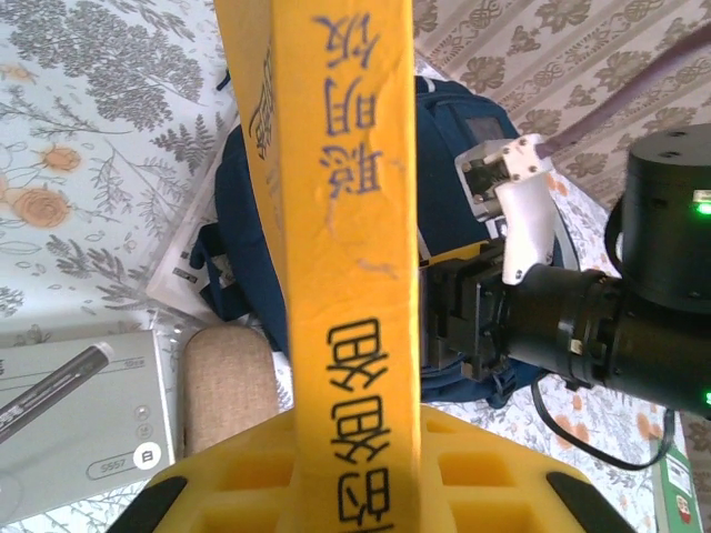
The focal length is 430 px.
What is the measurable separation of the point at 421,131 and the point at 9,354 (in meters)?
0.380

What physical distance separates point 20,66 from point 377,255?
0.369 m

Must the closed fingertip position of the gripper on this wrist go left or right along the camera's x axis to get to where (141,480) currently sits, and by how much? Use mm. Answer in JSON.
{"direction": "left", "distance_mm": 123}

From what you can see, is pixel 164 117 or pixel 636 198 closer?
pixel 636 198

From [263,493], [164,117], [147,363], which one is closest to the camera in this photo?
[263,493]

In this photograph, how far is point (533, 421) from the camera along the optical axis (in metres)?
0.498

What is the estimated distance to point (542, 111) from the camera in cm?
70.1

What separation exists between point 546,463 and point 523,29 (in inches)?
26.34

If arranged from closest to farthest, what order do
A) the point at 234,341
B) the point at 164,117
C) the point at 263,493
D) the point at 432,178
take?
the point at 263,493 → the point at 234,341 → the point at 164,117 → the point at 432,178

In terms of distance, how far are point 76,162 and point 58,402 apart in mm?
166

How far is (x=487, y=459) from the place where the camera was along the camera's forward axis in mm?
70

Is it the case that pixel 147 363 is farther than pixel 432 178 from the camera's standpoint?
No

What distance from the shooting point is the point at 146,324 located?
11.51 inches

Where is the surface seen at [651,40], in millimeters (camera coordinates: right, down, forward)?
(398, -309, 583)

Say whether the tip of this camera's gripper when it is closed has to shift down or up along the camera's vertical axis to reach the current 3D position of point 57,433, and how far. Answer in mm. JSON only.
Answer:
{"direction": "down", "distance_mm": 53}

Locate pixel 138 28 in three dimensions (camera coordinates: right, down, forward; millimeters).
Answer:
(-187, -202, 362)

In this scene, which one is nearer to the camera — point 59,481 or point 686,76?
point 59,481

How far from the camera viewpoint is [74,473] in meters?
0.224

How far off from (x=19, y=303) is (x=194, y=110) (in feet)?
0.664

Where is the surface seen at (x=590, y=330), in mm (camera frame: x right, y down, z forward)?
(110, 30, 205)

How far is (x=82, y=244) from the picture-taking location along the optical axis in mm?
285

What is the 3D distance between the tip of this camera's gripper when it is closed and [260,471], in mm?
29

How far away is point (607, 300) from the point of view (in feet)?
0.676

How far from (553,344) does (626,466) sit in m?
0.482

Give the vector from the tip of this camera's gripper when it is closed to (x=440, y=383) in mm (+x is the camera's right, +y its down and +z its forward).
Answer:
(65, 62, 263)

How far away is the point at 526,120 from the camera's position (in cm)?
72.3

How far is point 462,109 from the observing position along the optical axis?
505 mm
